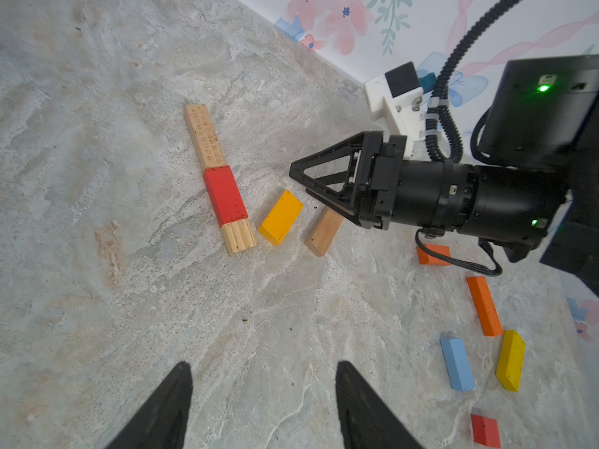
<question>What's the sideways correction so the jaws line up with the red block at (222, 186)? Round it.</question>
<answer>5 centimetres left</answer>
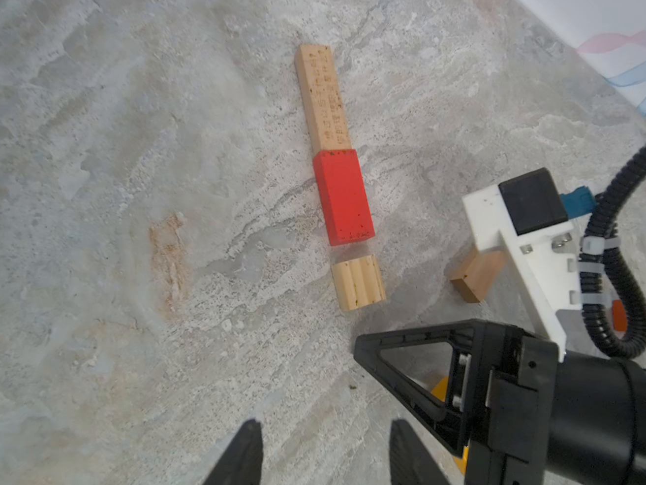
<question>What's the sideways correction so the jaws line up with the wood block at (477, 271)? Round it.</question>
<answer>12 centimetres right</answer>
